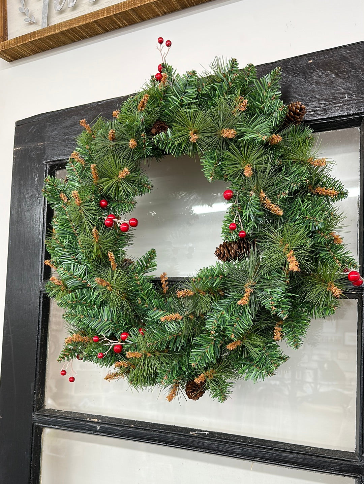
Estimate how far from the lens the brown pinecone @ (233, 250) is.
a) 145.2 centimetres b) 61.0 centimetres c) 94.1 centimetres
c) 94.1 centimetres
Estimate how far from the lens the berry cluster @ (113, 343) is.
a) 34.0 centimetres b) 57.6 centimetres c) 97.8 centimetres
c) 97.8 centimetres
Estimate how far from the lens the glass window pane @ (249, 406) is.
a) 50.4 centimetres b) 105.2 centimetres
b) 105.2 centimetres
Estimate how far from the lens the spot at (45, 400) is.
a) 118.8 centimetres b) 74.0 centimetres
a) 118.8 centimetres
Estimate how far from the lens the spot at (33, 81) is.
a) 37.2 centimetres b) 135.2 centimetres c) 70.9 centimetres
b) 135.2 centimetres
